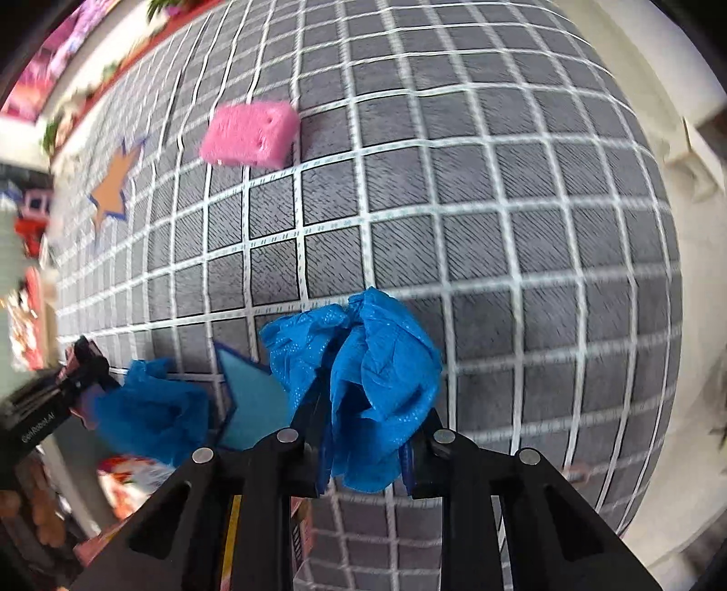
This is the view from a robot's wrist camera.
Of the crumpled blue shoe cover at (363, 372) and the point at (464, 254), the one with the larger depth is the point at (464, 254).
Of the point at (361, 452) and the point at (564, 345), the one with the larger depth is the point at (564, 345).
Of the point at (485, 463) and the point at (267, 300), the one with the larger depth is the point at (267, 300).
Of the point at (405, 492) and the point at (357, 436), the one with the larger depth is the point at (405, 492).
